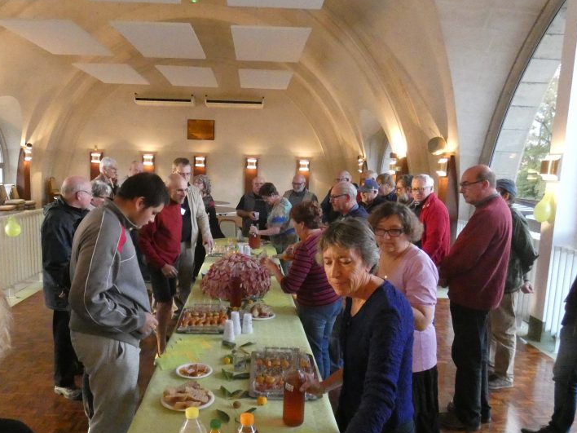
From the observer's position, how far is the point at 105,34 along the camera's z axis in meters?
11.3

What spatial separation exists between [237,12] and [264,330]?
9.56 meters

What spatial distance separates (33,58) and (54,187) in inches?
172

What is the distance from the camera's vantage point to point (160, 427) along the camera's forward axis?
5.96ft

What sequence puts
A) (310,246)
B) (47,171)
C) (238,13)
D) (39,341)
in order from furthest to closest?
(47,171)
(238,13)
(39,341)
(310,246)

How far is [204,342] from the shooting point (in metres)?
2.73

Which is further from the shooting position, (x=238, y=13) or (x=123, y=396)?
(x=238, y=13)

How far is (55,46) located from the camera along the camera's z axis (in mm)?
8665

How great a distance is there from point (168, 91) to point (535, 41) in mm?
10944

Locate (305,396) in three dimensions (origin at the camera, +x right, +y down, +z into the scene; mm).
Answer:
(70, 781, 2064)

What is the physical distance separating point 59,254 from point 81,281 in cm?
165

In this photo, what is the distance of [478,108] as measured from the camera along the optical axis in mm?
7720

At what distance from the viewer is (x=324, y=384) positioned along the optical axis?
2.11 meters

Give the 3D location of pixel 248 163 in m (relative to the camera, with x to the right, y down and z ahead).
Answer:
(-1.29, -1.68, 15.50)

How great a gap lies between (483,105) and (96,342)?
23.1 ft

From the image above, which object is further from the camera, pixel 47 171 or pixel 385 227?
pixel 47 171

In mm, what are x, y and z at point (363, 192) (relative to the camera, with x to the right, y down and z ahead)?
(949, -305, 6265)

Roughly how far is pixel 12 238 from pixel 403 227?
6.39m

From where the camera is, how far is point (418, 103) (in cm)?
885

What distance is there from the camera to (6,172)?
14.8m

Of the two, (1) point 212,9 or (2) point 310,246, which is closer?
(2) point 310,246

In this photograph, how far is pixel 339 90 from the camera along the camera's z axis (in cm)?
1241

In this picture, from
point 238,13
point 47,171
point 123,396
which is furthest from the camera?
point 47,171
